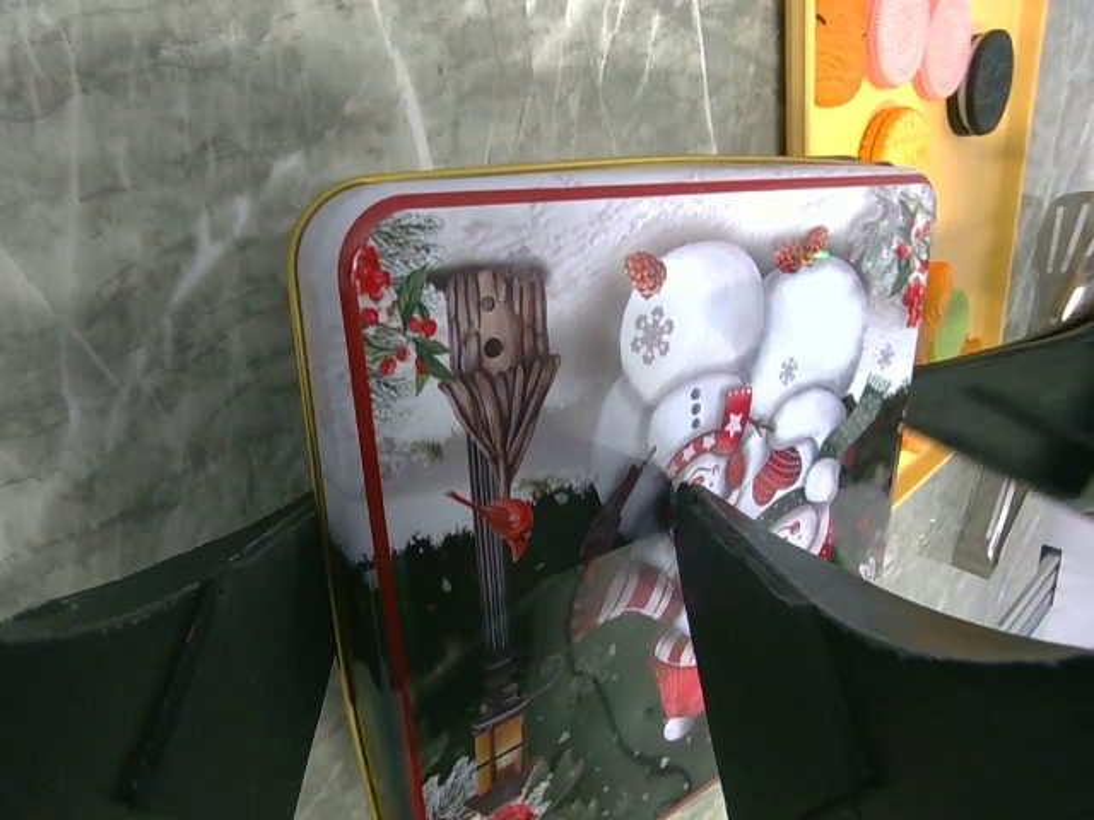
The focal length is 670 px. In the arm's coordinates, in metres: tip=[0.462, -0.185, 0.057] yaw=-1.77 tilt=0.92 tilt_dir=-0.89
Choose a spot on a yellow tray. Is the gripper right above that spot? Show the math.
Yellow tray: at (975, 171)
Going straight down, the gripper lands at: (518, 493)
Error right in the image ≈ 0.329 m
Error up in the image ≈ 0.102 m
Image right, in the arm's axes = (cos(yaw), sin(yaw)) = (cos(-1.77), sin(-1.77)) = (-0.198, -0.980)
Image up, in the arm's axes = (-sin(yaw), cos(yaw)) = (0.980, -0.198)
Move = error right * image right + error up * image up = 0.329 * (-0.198, -0.980) + 0.102 * (0.980, -0.198) = (0.035, -0.343) m
New position = tip + move = (0.462, -0.185) + (0.035, -0.343) = (0.497, -0.528) m
Length of the move = sqrt(0.035^2 + (-0.343)^2) = 0.345 m
Lined up (within 0.02 m)? 0.345 >= 0.02, so no
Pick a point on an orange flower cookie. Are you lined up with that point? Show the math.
Orange flower cookie: at (841, 41)
Going straight down, the gripper lands at: (518, 493)
Error right in the image ≈ 0.168 m
Error up in the image ≈ 0.132 m
Image right, in the arm's axes = (cos(yaw), sin(yaw)) = (cos(-1.77), sin(-1.77)) = (-0.198, -0.980)
Image up, in the arm's axes = (-sin(yaw), cos(yaw)) = (0.980, -0.198)
Move = error right * image right + error up * image up = 0.168 * (-0.198, -0.980) + 0.132 * (0.980, -0.198) = (0.096, -0.191) m
New position = tip + move = (0.462, -0.185) + (0.096, -0.191) = (0.558, -0.376) m
Length of the move = sqrt(0.096^2 + (-0.191)^2) = 0.214 m
Lined up (within 0.02 m)? 0.214 >= 0.02, so no
